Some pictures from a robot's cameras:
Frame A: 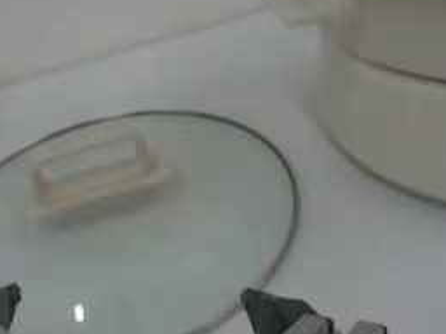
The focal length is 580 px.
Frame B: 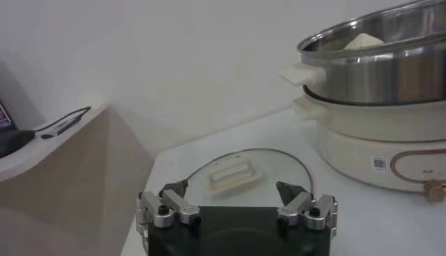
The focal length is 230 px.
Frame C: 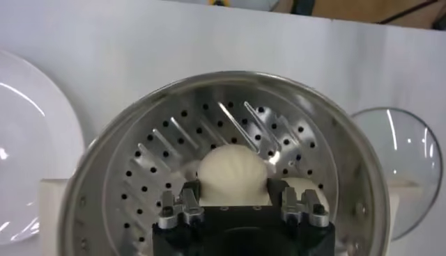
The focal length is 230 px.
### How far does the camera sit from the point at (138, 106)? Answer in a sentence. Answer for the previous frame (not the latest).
The z-distance from the camera to the point at (138, 106) is 67.7 centimetres.

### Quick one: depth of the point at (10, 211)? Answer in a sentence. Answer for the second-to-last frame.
From the lens, the point at (10, 211) is about 78.7 centimetres away.

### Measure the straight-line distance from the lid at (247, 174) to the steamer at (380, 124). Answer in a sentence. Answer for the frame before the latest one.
The distance from the lid at (247, 174) to the steamer at (380, 124) is 22.5 centimetres.

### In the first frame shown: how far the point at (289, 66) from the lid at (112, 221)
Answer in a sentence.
The estimated distance from the lid at (112, 221) to the point at (289, 66) is 24.9 centimetres.

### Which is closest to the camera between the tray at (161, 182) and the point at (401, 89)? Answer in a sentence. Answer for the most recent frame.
The tray at (161, 182) and the point at (401, 89) differ in depth, and the closer of them is the tray at (161, 182).

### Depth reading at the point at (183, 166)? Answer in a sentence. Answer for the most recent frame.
The distance between the lens and the point at (183, 166) is 25.8 centimetres.

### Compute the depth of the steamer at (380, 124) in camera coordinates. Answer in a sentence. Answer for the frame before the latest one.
The estimated depth of the steamer at (380, 124) from the camera is 29.4 centimetres.

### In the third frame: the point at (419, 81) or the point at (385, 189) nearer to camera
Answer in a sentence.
The nearer to the camera, of the point at (419, 81) and the point at (385, 189), is the point at (385, 189).

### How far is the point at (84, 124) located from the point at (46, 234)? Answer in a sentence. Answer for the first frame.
A string stretched from the point at (84, 124) to the point at (46, 234) would measure 15.5 centimetres.

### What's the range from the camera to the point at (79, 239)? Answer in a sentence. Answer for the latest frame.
From the look of it, the point at (79, 239) is 20.4 centimetres from the camera.

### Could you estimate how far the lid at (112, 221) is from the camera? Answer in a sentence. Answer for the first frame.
The picture puts the lid at (112, 221) at a depth of 41.9 centimetres.

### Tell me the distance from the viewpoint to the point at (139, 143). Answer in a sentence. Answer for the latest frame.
The point at (139, 143) lies at roughly 24.9 centimetres from the camera.

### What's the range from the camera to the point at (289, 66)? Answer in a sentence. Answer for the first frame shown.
From where the picture was taken, the point at (289, 66) is about 56.9 centimetres away.

